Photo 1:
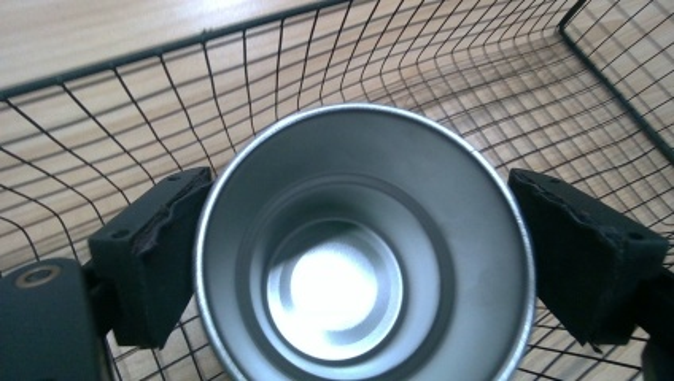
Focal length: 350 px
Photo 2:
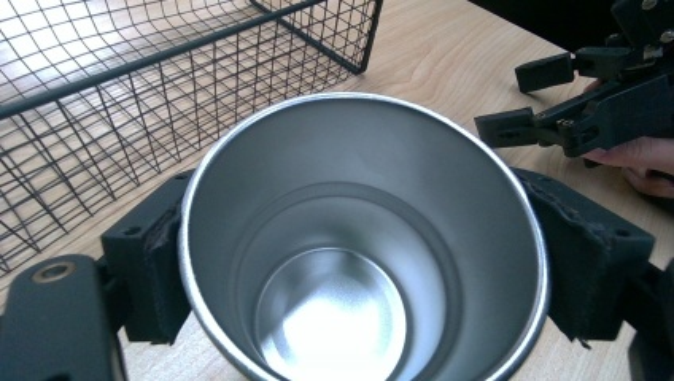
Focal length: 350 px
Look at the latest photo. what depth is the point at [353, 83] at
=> The estimated depth of the point at [353, 83] from the camera is 28.0 cm.
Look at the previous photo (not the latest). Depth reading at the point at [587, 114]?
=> The point at [587, 114] sits 22.0 cm from the camera.
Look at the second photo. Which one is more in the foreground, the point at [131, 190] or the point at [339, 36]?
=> Between the point at [131, 190] and the point at [339, 36], the one more in the foreground is the point at [131, 190].
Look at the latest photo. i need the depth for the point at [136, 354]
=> The distance between the lens and the point at [136, 354] is 15.1 cm.
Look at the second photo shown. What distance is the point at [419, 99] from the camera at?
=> The scene depth at the point at [419, 99] is 27.9 cm.
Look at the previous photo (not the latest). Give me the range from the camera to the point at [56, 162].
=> Along the camera's viewing axis, the point at [56, 162] is 16.6 cm out.
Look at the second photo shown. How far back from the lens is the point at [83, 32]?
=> The depth of the point at [83, 32] is 27.5 cm.
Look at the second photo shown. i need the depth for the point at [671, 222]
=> The z-distance from the camera to the point at [671, 222] is 23.5 cm.
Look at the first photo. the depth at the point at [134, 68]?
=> Measured from the camera, the point at [134, 68] is 18.9 cm away.
